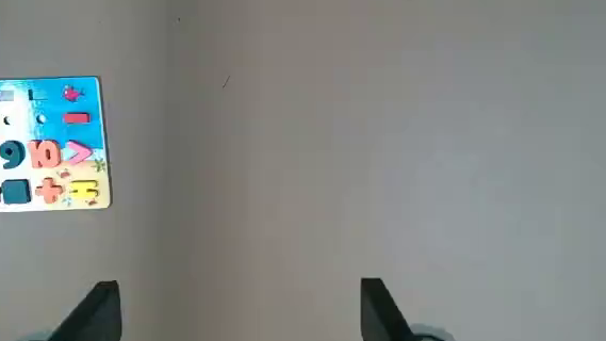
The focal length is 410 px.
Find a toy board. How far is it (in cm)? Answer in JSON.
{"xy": [13, 145], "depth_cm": 54.9}
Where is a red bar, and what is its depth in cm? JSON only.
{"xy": [71, 118], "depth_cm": 54.7}
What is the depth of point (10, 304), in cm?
59.1
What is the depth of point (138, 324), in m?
0.59
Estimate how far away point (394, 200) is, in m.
0.56
